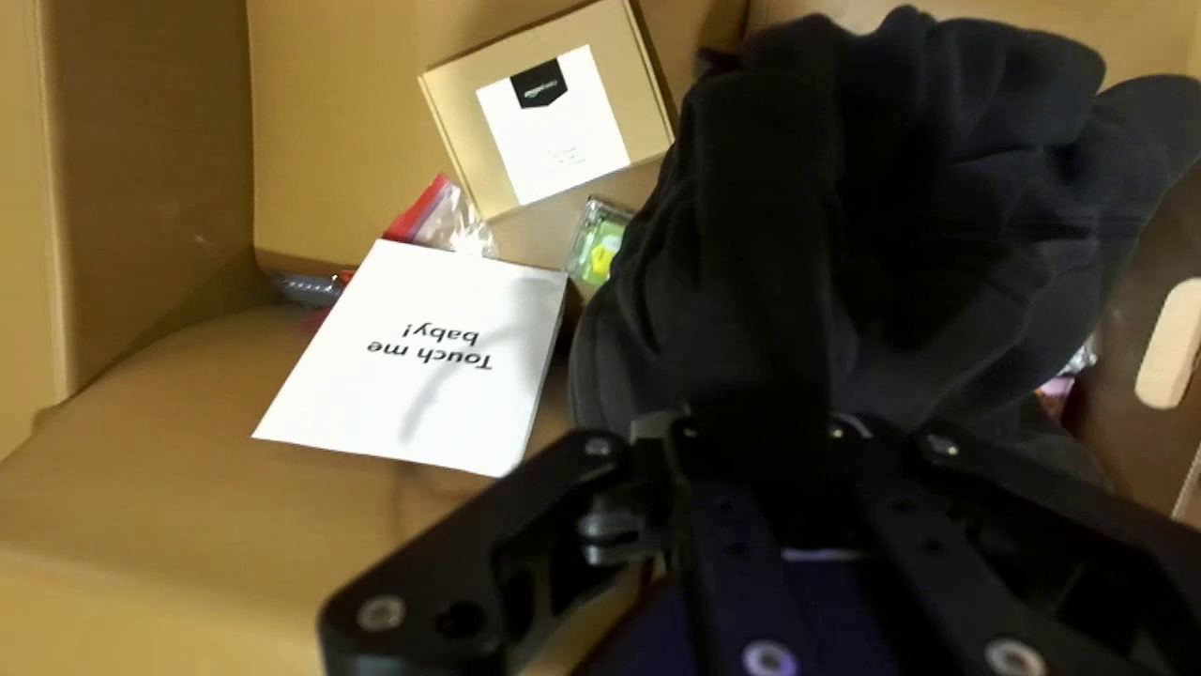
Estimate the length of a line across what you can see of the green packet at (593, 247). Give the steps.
True size ≈ 9.5 cm
Endpoints: (580, 282), (611, 204)
Size in the image = √((611 - 580)² + (282 - 204)²) = 84 px
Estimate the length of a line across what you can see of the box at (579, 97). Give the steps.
True size ≈ 23.0 cm
Endpoints: (447, 147), (652, 70)
Size in the image = √((652 - 447)² + (147 - 70)²) = 219 px
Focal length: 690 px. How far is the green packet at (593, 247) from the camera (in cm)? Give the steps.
Distance = focal length · true size / size in the image = 690 · 9.5 / 84 = 78.0 cm
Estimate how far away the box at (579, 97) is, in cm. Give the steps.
Distance = focal length · true size / size in the image = 690 · 23.0 / 219 = 72.5 cm
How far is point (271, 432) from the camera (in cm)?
60.1
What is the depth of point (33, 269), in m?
0.626
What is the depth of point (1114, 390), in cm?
58.7
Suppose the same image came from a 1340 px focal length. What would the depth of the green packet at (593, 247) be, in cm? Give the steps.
Distance = focal length · true size / size in the image = 1340 · 9.5 / 84 = 151.5 cm
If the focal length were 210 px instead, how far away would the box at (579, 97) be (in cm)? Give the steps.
Distance = focal length · true size / size in the image = 210 · 23.0 / 219 = 22.1 cm
